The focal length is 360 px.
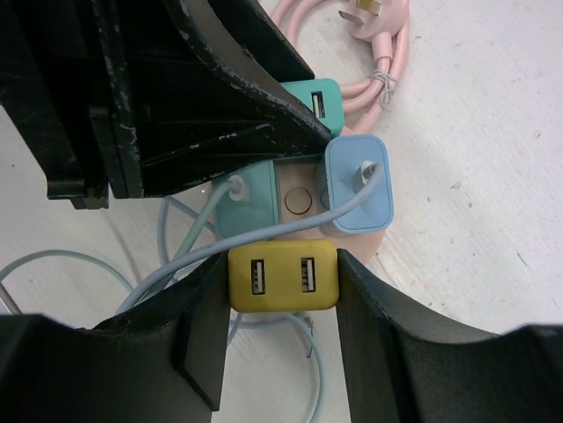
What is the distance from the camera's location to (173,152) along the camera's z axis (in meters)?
0.118

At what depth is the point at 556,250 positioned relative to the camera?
8.81 inches

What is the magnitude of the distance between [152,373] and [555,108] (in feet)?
0.924

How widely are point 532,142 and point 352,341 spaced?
0.207 m

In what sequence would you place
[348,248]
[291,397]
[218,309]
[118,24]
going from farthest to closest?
[291,397], [348,248], [218,309], [118,24]

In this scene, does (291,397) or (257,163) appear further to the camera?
(291,397)

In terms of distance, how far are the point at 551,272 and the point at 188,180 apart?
0.232 m

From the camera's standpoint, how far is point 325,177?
0.154 meters

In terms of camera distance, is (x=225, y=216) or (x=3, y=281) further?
(x=3, y=281)

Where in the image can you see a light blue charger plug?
(354, 183)

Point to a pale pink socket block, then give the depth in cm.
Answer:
[298,201], 16.7 cm

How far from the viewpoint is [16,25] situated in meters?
0.066

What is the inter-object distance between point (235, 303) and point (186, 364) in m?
0.049

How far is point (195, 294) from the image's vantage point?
9.5cm

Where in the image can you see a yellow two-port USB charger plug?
(282, 280)

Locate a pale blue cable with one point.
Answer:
(263,234)

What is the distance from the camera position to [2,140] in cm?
22.9

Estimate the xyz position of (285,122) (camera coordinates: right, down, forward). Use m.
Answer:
(0.001, -0.032, 0.128)

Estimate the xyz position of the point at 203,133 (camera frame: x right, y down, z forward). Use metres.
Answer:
(-0.026, -0.026, 0.119)

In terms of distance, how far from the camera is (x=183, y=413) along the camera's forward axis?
0.262 feet

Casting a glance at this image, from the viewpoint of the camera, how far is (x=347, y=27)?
234mm
